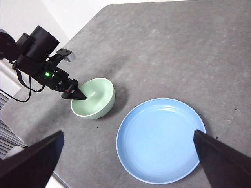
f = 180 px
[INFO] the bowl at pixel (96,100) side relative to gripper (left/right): left
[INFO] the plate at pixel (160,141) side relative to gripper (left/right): right
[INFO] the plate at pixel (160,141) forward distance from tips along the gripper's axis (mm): 229
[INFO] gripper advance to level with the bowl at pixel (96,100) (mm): 407
